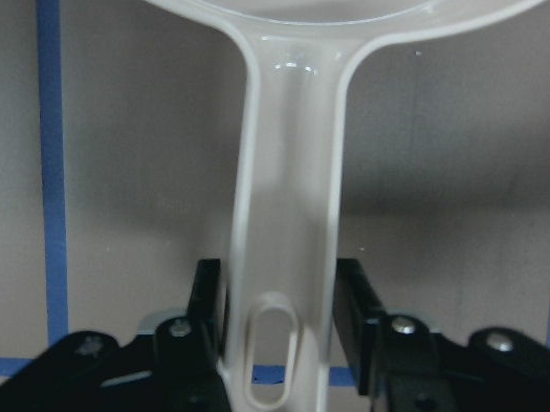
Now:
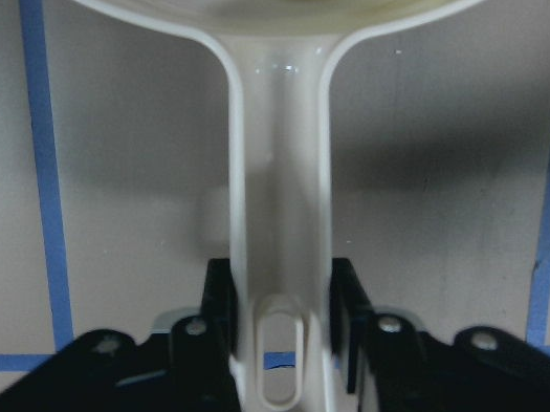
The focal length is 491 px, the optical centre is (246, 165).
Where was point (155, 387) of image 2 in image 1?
on the gripper
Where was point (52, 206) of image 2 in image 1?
[56, 199]
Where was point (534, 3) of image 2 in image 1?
out of view
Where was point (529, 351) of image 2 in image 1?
on the gripper
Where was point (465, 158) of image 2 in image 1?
[484, 166]
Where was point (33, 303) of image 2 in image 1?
[28, 302]
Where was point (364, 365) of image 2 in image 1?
on the gripper
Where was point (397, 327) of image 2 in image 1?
on the gripper
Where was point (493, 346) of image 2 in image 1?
on the gripper
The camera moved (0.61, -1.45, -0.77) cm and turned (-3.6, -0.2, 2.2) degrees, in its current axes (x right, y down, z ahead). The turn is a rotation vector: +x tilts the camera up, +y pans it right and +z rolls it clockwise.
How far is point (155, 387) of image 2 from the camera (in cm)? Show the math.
Same point in image 1: it moves with the camera, so can't triangulate
Estimated depth ≈ 10.0 cm
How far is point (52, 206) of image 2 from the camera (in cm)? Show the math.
Same point in image 1: (56, 199)
Lens distortion: small
Without the rotation = (56, 199) rotated by (3.6, 0.2, -2.2) degrees = (59, 175)
Shift in y = 175 - 206 = -31 px
Pixels from centre = 175 - 165 = 10 px
Depth = (focal length × move down - pixels from centre × move ahead) / shift = (491 × (-1.45) - 10 × (-0.77)) / (-31) = (-711.95 - (-7.7)) / (-31) = -704.25 / (-31) = 22.7 cm
